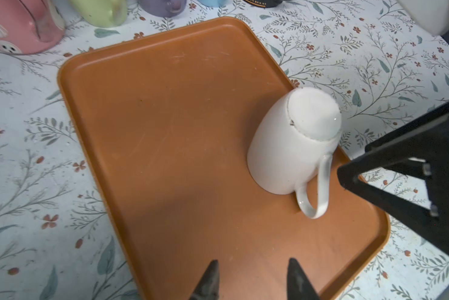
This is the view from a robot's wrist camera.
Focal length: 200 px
### After a quarter turn clockwise of the image, which of the handle near 314,214 or the mug near 295,140 lies closer to the left edge?
Options: the handle | the mug
the handle

### If the mug near 295,140 were pushed to the left in the image, would it end up nearer the photo's centre?
Options: yes | no
yes

